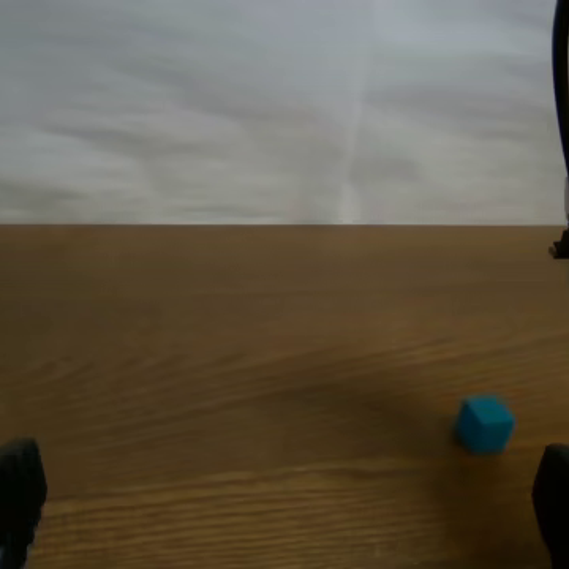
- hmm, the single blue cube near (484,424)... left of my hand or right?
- right
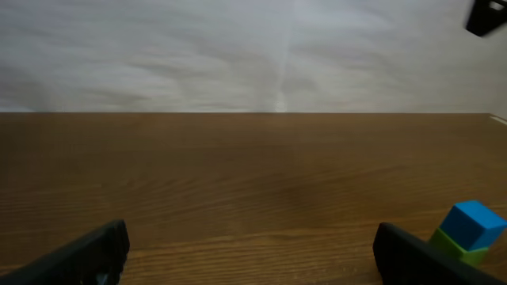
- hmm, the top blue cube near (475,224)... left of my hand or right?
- right
